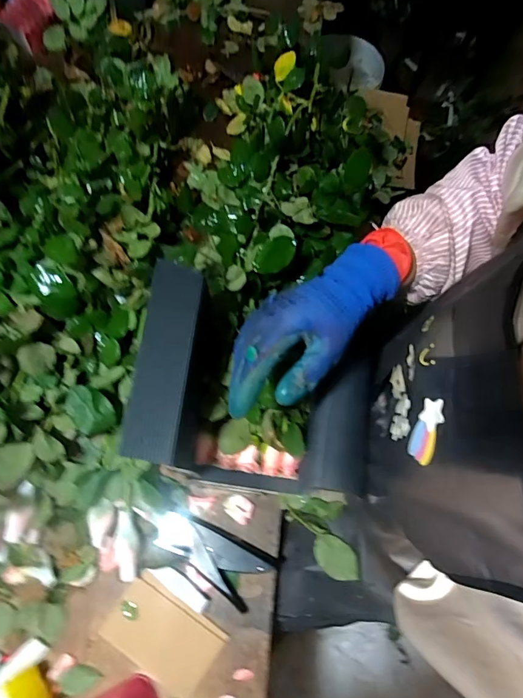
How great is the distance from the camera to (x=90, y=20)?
0.87 m

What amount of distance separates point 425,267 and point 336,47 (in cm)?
134.7

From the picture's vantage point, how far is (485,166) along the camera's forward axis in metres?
0.43

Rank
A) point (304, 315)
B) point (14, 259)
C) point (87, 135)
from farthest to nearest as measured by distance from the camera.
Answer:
point (87, 135) → point (14, 259) → point (304, 315)

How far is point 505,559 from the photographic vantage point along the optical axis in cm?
24.1

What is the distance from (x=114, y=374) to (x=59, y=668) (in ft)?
1.19

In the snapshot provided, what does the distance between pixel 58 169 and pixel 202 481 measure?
518 mm

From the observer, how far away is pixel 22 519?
49.6 centimetres

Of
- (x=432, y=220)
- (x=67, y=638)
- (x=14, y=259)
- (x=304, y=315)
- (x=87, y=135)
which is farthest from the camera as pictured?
(x=87, y=135)

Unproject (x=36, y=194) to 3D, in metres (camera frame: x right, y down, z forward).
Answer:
(-0.306, -0.205, 0.597)

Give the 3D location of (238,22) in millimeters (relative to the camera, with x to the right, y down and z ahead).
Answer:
(-47, -627, 899)

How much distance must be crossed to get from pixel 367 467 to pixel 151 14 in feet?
3.11

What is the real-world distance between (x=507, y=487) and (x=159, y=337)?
1.065ft

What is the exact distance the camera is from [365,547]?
51.1cm

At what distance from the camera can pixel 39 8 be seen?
0.85 metres

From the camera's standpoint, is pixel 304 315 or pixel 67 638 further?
pixel 67 638

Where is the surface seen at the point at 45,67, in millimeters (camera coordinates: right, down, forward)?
(-401, -514, 838)

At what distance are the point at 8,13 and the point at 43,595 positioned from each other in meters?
1.01

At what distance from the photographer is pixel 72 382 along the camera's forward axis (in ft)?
1.79

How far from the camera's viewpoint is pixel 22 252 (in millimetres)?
555

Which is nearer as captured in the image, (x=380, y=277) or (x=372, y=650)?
(x=380, y=277)

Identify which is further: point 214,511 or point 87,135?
point 87,135

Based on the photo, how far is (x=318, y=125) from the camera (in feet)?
2.54
